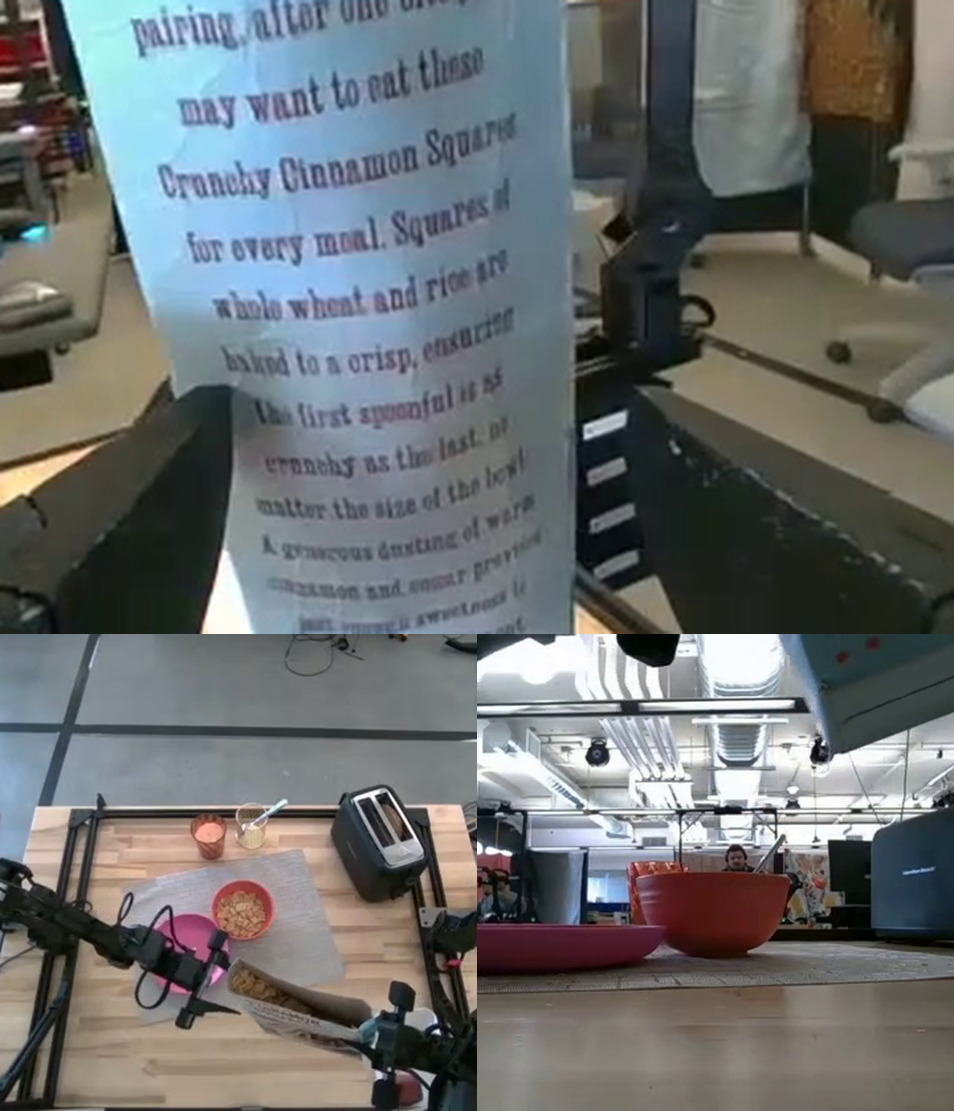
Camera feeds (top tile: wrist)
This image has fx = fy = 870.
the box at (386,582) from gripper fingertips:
0.029 meters
